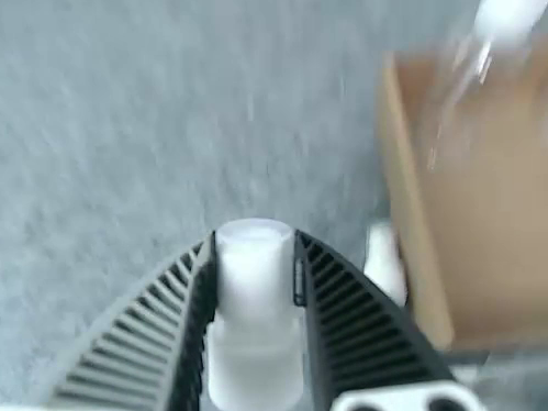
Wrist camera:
[INFO] point-to-point distance pixel (x=505, y=204)–pixel (x=471, y=136) (cm): 5.8
[INFO] pixel (x=503, y=410) depth (from camera) (cm): 27.3
[INFO] pixel (x=177, y=217) range from camera (cm): 35.8
